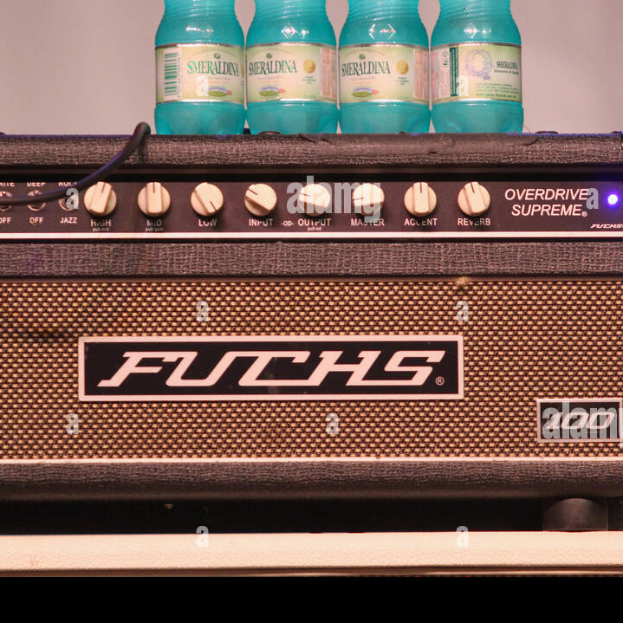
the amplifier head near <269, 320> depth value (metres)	1.301
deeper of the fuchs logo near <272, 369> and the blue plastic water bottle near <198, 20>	blue plastic water bottle
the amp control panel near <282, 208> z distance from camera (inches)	51.4
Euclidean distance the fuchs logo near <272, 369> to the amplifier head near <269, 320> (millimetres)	36
